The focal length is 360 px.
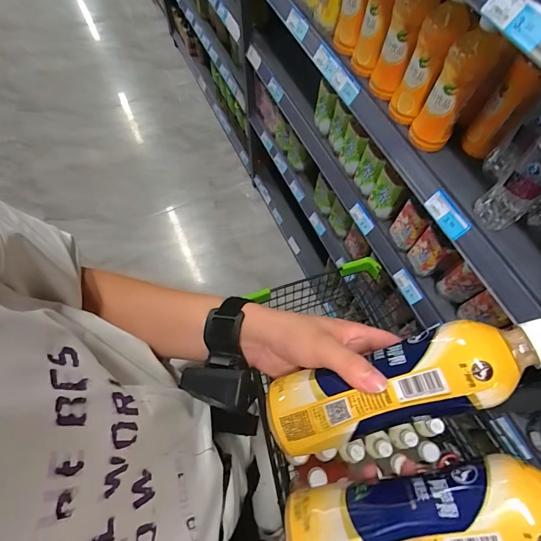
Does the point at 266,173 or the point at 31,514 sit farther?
the point at 266,173

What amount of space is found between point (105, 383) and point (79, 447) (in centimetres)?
4.2

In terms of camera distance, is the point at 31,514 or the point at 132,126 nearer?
the point at 31,514

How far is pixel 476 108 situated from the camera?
562mm

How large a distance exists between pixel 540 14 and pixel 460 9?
17.6 cm

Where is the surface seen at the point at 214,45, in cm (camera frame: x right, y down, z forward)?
(-24.9, -100.6, 157.9)

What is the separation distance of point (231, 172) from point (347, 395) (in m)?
1.760

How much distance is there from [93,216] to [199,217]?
0.579 m

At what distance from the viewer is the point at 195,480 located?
0.309 metres

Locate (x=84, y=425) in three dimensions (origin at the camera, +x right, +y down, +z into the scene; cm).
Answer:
(-10.8, 9.0, 20.9)

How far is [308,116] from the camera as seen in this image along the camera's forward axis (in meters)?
0.973

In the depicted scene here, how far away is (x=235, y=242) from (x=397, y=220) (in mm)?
1094

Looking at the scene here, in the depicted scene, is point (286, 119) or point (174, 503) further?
point (286, 119)

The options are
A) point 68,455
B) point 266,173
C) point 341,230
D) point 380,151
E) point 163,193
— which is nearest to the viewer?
point 68,455

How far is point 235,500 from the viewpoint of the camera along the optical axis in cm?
37.9

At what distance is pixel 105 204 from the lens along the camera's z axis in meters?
1.893

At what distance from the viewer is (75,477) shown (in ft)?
0.644

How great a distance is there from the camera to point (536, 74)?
47.4 cm

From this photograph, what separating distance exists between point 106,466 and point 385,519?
19.0cm

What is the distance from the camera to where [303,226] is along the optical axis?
5.349 ft

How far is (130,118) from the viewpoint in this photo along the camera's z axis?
2256mm

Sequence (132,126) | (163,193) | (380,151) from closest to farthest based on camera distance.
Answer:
(380,151) → (163,193) → (132,126)

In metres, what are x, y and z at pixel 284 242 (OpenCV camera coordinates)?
(0.067, -0.135, 1.711)
